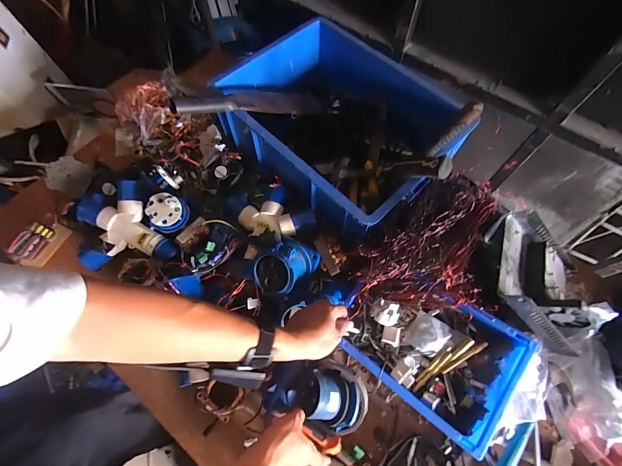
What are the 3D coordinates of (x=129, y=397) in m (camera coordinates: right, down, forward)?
(-0.425, 0.385, 0.730)

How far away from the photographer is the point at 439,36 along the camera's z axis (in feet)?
3.137

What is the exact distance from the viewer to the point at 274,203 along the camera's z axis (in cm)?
68.4

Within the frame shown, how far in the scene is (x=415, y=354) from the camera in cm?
55.5

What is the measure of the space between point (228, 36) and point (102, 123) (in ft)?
2.176

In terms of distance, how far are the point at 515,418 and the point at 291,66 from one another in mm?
866

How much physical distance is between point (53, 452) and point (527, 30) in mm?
1479

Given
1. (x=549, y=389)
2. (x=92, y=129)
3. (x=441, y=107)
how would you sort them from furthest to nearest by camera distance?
1. (x=92, y=129)
2. (x=441, y=107)
3. (x=549, y=389)

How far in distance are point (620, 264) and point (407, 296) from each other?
646 millimetres

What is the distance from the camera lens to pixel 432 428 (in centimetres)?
57.6

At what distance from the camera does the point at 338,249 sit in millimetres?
626

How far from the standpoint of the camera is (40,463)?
1.475 feet

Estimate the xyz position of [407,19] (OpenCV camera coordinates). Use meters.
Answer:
(0.210, -0.467, 0.679)

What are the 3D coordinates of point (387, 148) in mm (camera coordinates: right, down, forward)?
(195, -215, 790)

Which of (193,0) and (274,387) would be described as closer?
(274,387)

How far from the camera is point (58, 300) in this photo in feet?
0.786

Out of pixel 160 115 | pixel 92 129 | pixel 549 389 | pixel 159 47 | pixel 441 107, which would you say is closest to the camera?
pixel 549 389

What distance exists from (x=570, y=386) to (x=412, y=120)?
0.627m

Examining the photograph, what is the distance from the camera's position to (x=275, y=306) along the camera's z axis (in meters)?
0.633

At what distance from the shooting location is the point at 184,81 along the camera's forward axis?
0.922 metres

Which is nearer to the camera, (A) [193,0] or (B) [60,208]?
(B) [60,208]

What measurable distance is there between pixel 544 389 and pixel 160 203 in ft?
2.556
